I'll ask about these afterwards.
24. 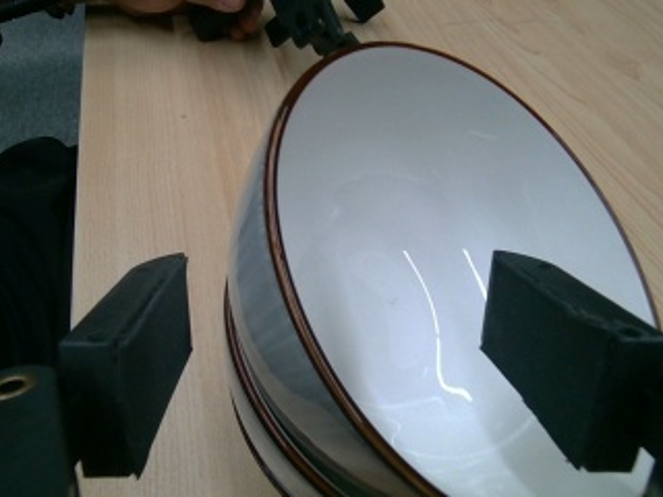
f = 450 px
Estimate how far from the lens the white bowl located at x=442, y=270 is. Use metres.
0.168
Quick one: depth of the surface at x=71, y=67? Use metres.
1.151
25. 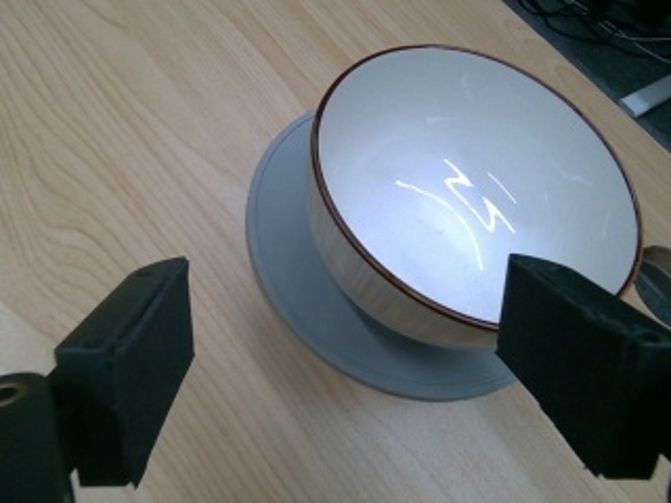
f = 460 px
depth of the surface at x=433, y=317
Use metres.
0.131
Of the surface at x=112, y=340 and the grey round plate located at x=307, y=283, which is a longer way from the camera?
grey round plate located at x=307, y=283
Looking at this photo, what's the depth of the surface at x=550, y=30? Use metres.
1.709
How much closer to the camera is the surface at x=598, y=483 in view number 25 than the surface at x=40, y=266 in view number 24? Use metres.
0.065
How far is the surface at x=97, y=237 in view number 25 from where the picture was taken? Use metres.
0.184
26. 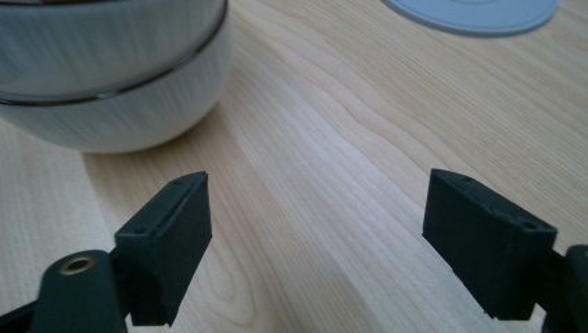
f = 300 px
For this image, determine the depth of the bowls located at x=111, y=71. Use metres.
0.099
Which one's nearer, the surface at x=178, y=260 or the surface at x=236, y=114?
surface at x=178, y=260
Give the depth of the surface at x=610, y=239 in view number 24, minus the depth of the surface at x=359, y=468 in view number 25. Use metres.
-0.030
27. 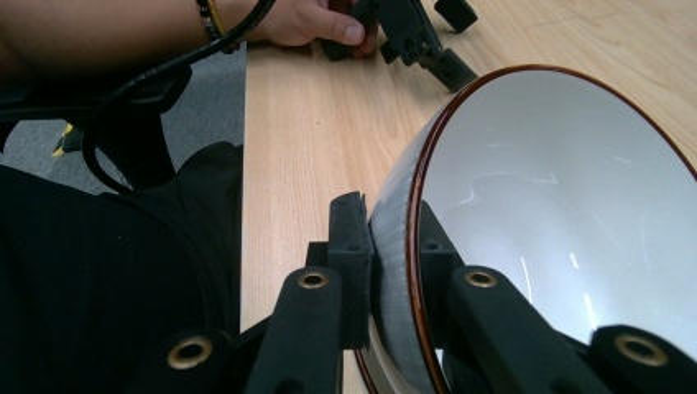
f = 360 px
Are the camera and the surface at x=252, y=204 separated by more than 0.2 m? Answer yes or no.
Yes
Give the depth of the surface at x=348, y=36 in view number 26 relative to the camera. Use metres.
0.228
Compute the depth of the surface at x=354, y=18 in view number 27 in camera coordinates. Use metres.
0.311
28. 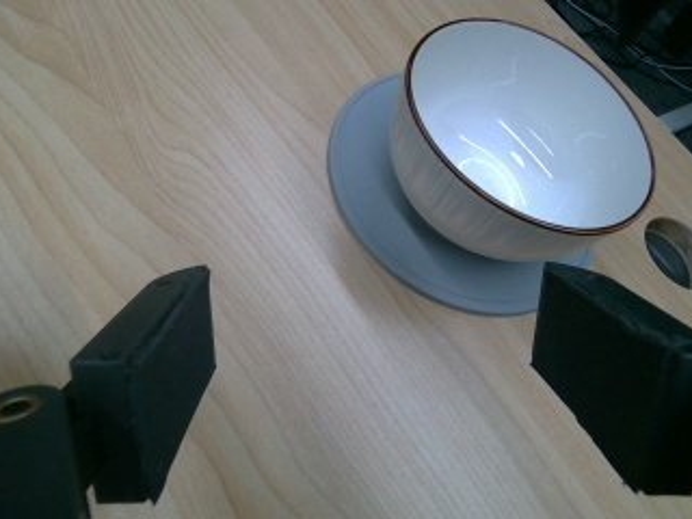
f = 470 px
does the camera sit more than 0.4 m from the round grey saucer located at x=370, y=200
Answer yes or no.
No
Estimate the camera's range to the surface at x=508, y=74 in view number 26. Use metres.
0.211
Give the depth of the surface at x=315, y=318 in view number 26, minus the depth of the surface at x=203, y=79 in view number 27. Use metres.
-1.168
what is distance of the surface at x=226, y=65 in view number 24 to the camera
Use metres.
0.326
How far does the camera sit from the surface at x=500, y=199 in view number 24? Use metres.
0.162
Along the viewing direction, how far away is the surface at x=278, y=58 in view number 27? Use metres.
0.371
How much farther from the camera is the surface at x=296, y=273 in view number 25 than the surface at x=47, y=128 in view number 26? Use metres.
0.081
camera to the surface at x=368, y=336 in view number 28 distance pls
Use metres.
0.213
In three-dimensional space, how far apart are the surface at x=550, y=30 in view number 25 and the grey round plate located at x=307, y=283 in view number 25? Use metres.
1.902
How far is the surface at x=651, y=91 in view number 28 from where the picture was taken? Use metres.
1.765
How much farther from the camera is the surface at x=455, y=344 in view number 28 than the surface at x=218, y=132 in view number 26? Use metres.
0.047
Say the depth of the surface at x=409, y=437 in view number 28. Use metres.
0.198
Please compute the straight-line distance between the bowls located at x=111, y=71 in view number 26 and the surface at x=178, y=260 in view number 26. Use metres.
0.069
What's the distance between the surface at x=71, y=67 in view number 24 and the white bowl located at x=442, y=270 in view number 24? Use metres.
1.324
